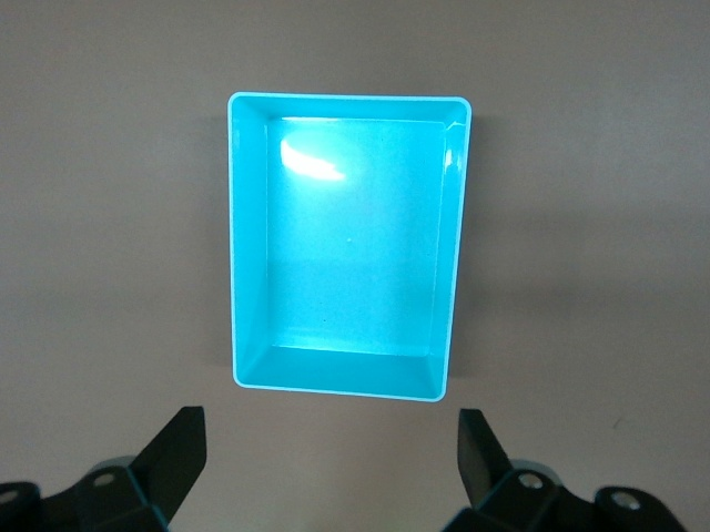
What's the camera depth reading for point (x=132, y=450)?
Answer: 643 mm
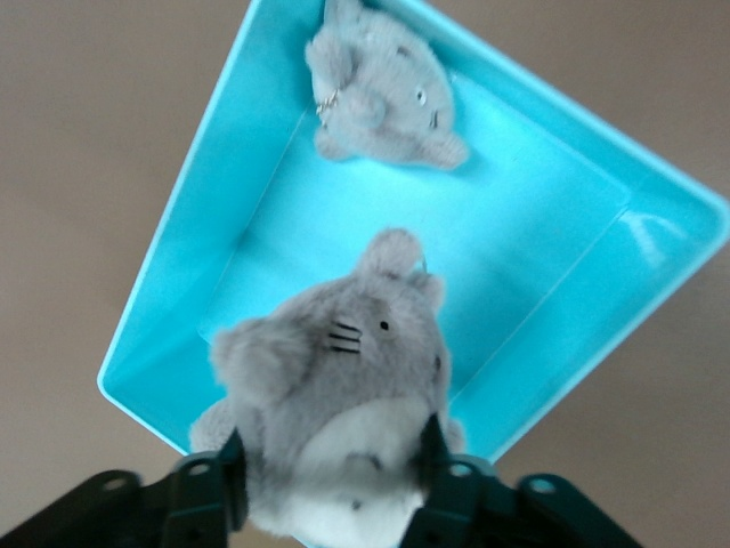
What's the camera depth reading for point (x=424, y=135)?
Answer: 247 mm
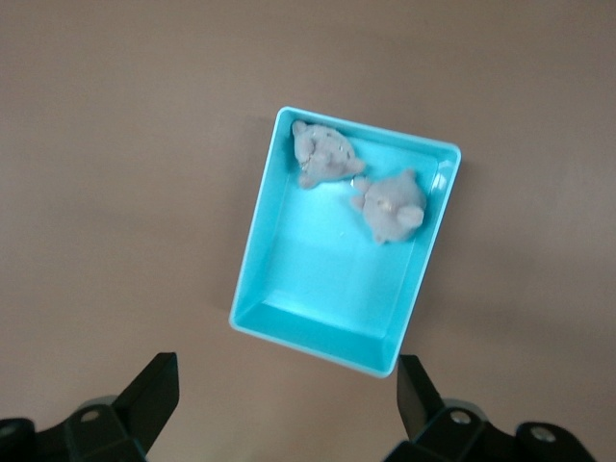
What's the camera depth reading for point (x=399, y=319)?
Answer: 542 mm
